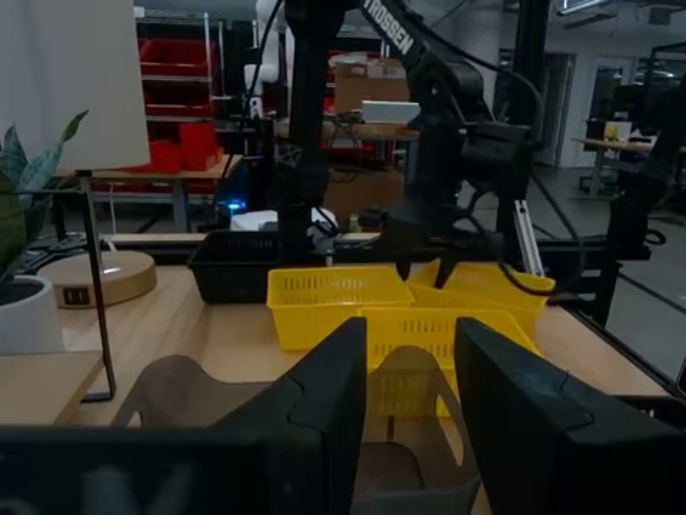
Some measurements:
distance pixel (176,145) to pixel (663,329) (metres) ... 2.80
depth reading for pixel (176,145) (metres) ... 2.50
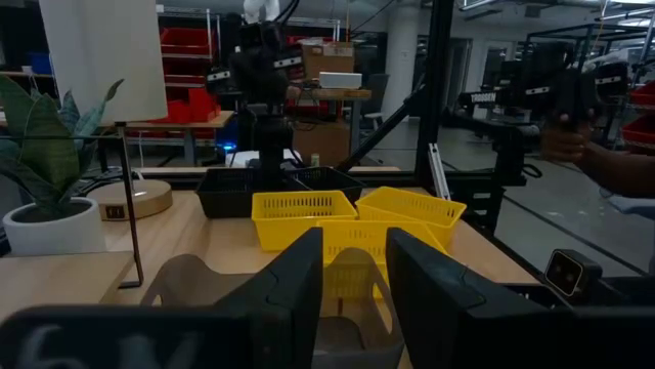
distance pixel (378,50) to pixel (63,223) (metres) ... 4.47
depth reading for pixel (63,223) (metres) ... 0.42
